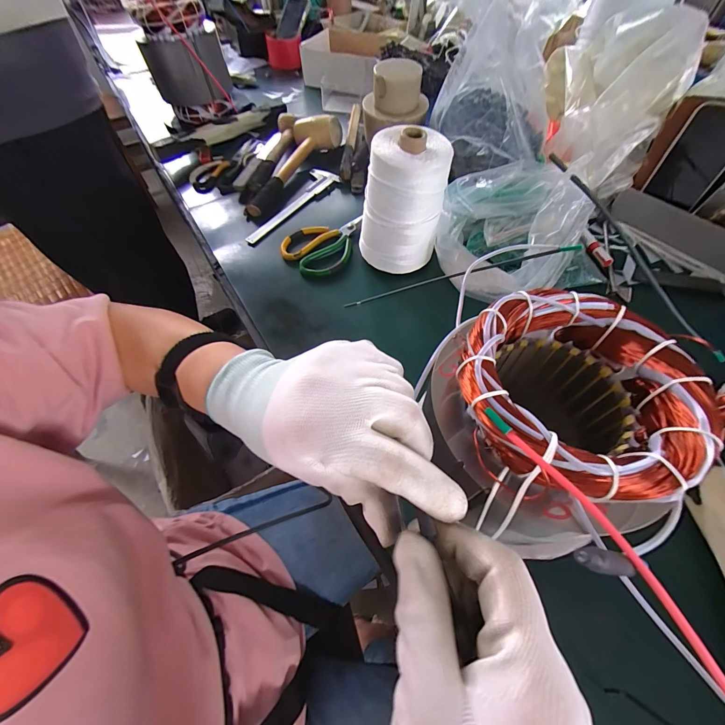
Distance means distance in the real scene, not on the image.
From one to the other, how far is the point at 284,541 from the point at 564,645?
33.7 centimetres

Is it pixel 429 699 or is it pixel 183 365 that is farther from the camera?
pixel 183 365

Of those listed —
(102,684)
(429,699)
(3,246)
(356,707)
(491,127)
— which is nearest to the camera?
(429,699)

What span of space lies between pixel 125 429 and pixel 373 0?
1.62 m

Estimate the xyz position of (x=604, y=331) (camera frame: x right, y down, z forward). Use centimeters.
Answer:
(15.9, -2.0, 21.2)

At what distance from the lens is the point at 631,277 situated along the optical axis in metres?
0.47

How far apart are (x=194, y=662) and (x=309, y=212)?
0.60 metres

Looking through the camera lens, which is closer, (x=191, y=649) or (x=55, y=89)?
(x=191, y=649)

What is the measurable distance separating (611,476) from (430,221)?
0.37 m

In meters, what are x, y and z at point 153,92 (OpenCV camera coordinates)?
(-0.591, -0.762, 0.911)

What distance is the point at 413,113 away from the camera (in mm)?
570

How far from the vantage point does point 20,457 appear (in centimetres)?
21.1

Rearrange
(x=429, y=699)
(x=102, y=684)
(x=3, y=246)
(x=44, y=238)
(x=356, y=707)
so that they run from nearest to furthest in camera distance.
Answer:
1. (x=429, y=699)
2. (x=102, y=684)
3. (x=356, y=707)
4. (x=44, y=238)
5. (x=3, y=246)

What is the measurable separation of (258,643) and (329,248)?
0.51 m

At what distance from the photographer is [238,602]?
343 mm

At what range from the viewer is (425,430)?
16.8 centimetres

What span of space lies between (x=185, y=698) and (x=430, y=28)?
1287 mm

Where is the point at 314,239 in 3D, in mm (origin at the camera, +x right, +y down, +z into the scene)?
(-79, -200, 526)

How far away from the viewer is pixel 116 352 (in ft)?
0.92

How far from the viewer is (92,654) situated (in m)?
0.18

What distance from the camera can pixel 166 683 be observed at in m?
0.22

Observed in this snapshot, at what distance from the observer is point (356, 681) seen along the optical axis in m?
0.41

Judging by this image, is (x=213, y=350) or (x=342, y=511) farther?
(x=342, y=511)
